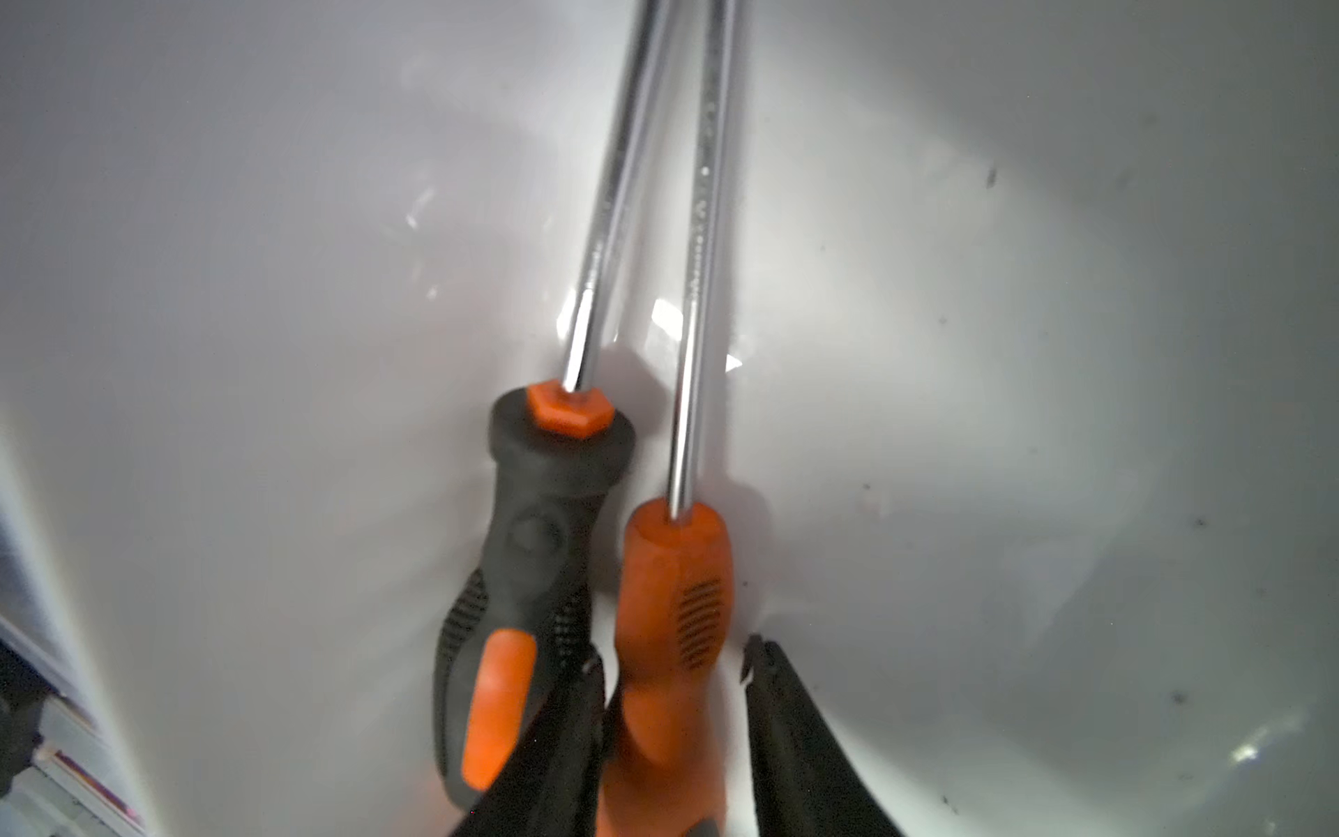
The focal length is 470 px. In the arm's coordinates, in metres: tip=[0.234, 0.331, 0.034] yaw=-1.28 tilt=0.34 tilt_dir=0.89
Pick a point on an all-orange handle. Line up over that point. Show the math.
All-orange handle: pixel (674, 615)
Where the gripper would land: (673, 677)
Gap right in the image: about 0.001 m
Gap up in the image: about 0.018 m
Image right, in the arm's axes = (cos(yaw), sin(yaw)) = (cos(-1.28), sin(-1.28)) = (0.287, -0.958)
Image up, in the arm's axes = (-sin(yaw), cos(yaw)) = (0.958, 0.287)
Move = gap right * image right + gap up * image up = 0.001 * (0.287, -0.958) + 0.018 * (0.958, 0.287) = (0.018, 0.004) m
Goal = tip + move = (0.234, 0.331) + (0.018, 0.004) = (0.252, 0.335) m
Distance to move = sqrt(0.018^2 + 0.004^2) = 0.018 m
Already lined up (within 0.02 m)? 0.018 < 0.02, so yes
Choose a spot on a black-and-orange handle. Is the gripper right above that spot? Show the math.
Black-and-orange handle: pixel (538, 552)
Where the gripper would land: (673, 677)
Gap right in the image: about -0.022 m
Gap up in the image: about 0.030 m
Image right, in the arm's axes = (cos(yaw), sin(yaw)) = (cos(-1.28), sin(-1.28)) = (0.287, -0.958)
Image up, in the arm's axes = (-sin(yaw), cos(yaw)) = (0.958, 0.287)
Move = gap right * image right + gap up * image up = -0.022 * (0.287, -0.958) + 0.030 * (0.958, 0.287) = (0.022, 0.030) m
Goal = tip + move = (0.234, 0.331) + (0.022, 0.030) = (0.256, 0.361) m
Distance to move = sqrt(0.022^2 + 0.030^2) = 0.037 m
Lined up (within 0.02 m)? 0.037 >= 0.02, so no
